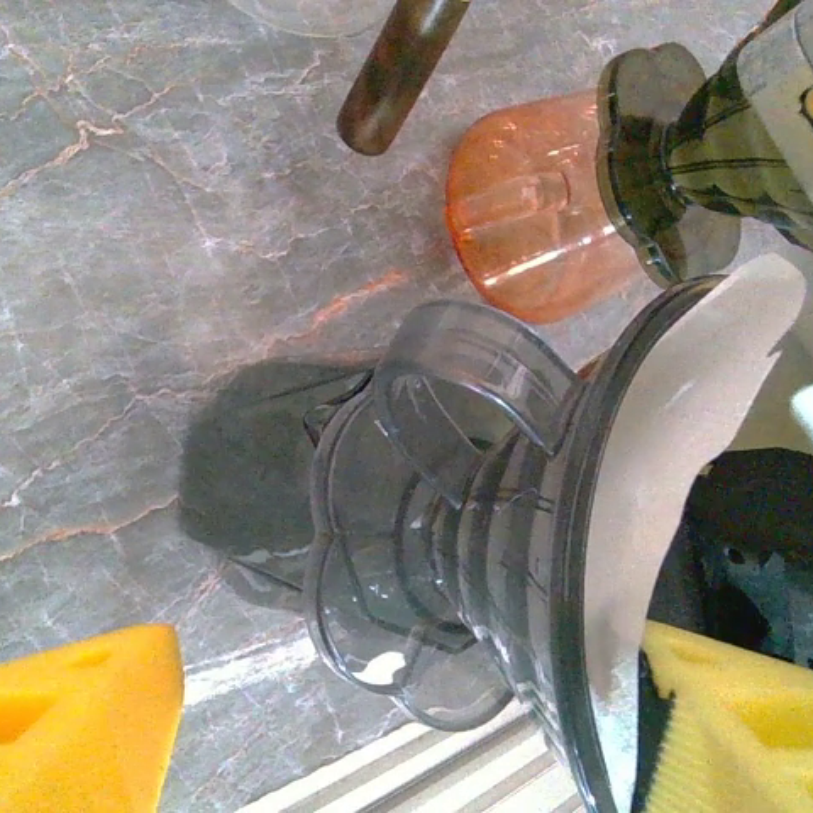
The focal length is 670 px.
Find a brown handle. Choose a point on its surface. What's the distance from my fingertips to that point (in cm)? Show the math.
Where the fingertips would meet: at (388, 654), depth ≈ 9.4 cm
Brown handle: at (419, 26), depth ≈ 20.9 cm
Forward = object depth - fingertip depth = 20.9 - 9.4 = 11.5 cm
Right of the fingertips ≈ 1.1 cm
Down from the fingertips ≈ -15.5 cm
Distance = sqrt(forward^2 + right^2 + down^2) = sqrt(11.5^2 + 1.1^2 + (-15.5)^2) = 19.3 cm
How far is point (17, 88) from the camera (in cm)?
20.8
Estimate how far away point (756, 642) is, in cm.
10.7
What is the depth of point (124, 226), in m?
0.225
